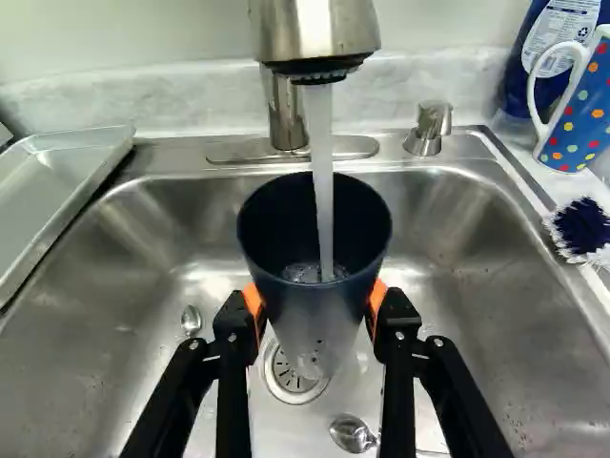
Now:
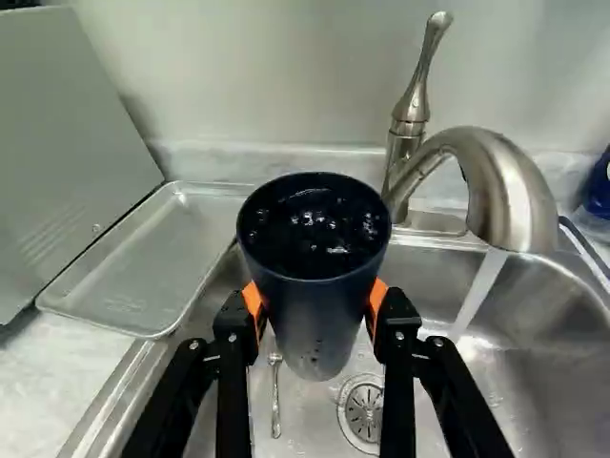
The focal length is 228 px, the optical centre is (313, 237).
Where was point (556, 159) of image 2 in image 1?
[469, 55]
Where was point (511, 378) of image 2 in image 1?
[438, 302]
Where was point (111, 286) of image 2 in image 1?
out of view
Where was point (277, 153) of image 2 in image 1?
[144, 77]
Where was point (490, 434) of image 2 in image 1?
on the gripper
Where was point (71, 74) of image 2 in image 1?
out of view
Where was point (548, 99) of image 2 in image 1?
out of view
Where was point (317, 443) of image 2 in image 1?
hidden
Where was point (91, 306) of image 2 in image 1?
out of view
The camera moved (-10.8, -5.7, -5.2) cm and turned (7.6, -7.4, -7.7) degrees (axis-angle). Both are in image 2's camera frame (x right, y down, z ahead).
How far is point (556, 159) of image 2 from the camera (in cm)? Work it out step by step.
Same point in image 1: (469, 55)
Lens distortion: too large to triangulate
Estimated depth ~ 36.7 cm
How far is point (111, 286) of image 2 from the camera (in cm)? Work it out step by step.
Same point in image 1: out of view, so can't triangulate
Estimated depth ~ 34.2 cm
